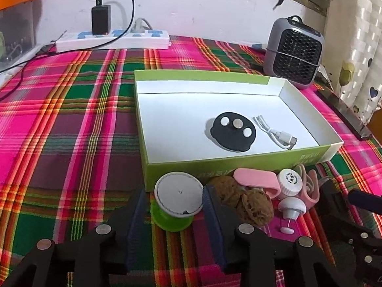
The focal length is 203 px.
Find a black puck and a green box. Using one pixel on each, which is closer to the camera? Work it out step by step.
Black puck: pixel (232, 131), depth ≈ 20.2 cm
Green box: pixel (225, 168), depth ≈ 15.4 cm
Compare the depths: 15.4 < 20.2
Closer to the camera: green box
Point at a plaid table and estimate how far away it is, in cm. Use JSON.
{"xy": [58, 145], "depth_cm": 18.3}
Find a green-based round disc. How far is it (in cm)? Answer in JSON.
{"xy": [179, 199], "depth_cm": 12.1}
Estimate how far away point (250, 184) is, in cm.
14.8
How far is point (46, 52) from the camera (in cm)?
36.2
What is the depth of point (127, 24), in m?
0.463
